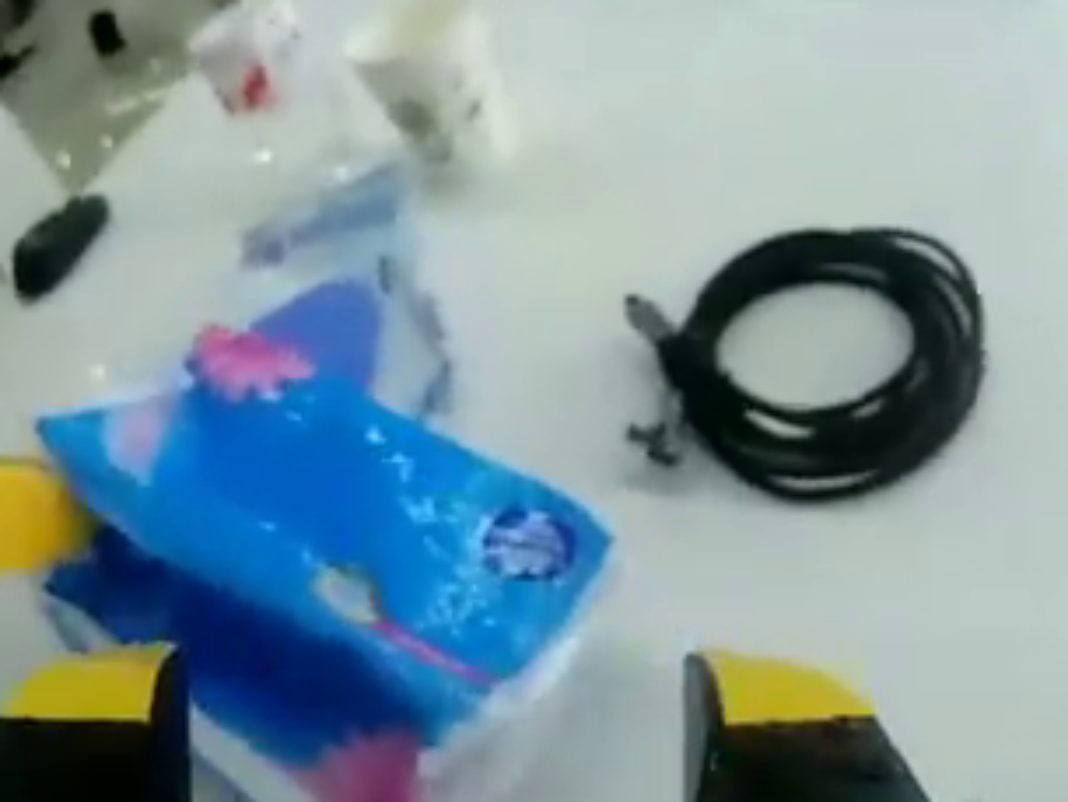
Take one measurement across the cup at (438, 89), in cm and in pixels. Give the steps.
Actual size ~ 5.5 cm
Opposite edges: (391, 113), (495, 61)
Size in the image = sqrt((495 - 391)**2 + (113 - 61)**2) = 116 px
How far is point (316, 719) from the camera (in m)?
0.143
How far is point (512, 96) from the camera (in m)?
0.405
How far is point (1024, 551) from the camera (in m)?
0.147
